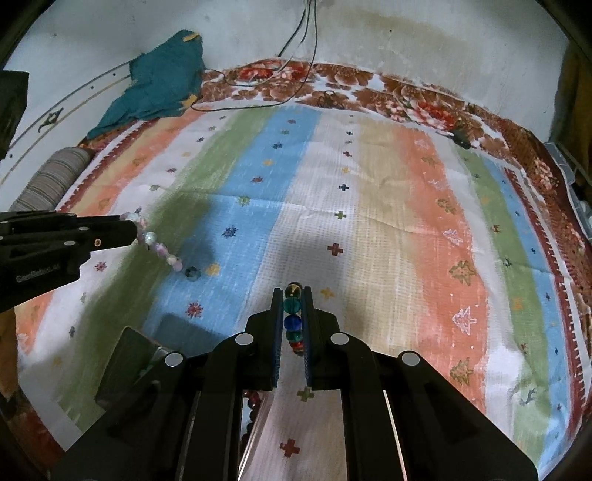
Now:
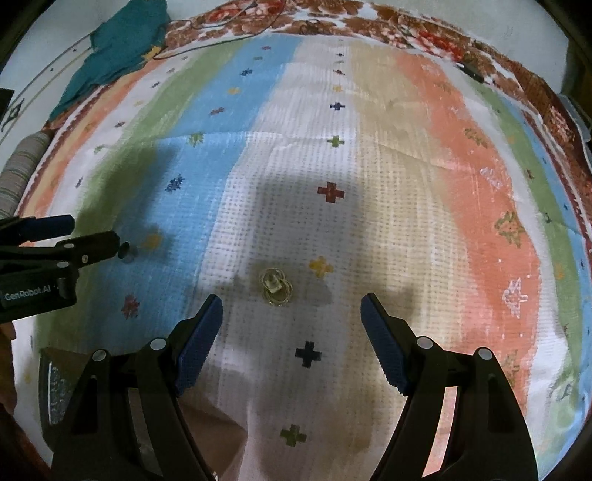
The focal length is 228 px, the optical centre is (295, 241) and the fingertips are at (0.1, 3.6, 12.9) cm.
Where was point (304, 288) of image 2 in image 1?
[317, 305]
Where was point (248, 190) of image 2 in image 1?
[283, 244]
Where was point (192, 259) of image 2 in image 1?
[244, 284]
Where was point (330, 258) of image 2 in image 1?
[333, 288]
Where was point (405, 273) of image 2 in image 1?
[378, 300]
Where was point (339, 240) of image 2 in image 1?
[339, 278]
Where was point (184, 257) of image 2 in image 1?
[238, 282]
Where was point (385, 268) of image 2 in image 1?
[366, 296]
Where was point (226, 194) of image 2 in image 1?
[269, 245]
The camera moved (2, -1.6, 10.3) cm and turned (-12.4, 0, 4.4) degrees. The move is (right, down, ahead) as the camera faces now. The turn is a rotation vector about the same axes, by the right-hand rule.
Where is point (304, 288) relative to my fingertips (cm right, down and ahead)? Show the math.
In image 1: (317, 305)
Lens distortion: too large to triangulate
Depth by eye ≈ 14.2 cm
Right of the camera = (x - centre x) × depth / focal length = (304 - 295) × 14.2 / 228 = 0.6 cm
Down from the camera = (y - centre y) × depth / focal length = (288 - 241) × 14.2 / 228 = 2.9 cm
From the fingertips = (right, down, depth) - fingertips = (0.6, 2.9, 14.2) - (0.1, 3.6, 12.9) = (0.5, -0.7, 1.3) cm
Is that point where the fingertips would close? maybe
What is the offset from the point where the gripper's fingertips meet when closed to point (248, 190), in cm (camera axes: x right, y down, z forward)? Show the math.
In image 1: (283, 244)
Lens distortion: small
Without the rotation = (283, 244) rotated by (12.4, 0, -4.4) degrees = (281, 195)
Parallax in x = 281 - 248 = 33 px
Pixels from centre = 281 - 295 = -14 px
Depth = (focal length × move right - pixels from centre × move ahead) / parallax = (228 × 2 - (-14) × 10.3) / 33 = (456 - (-144.2)) / 33 = 600.2 / 33 = 18.2 cm
Right of the camera ≈ -3.9 cm
Down from the camera ≈ -4.2 cm
From the fingertips = (right, down, depth) - fingertips = (-3.9, -4.2, 18.2) - (0.1, 3.6, 12.9) = (-4.0, -7.8, 5.3) cm
Is that point where the fingertips would close? no
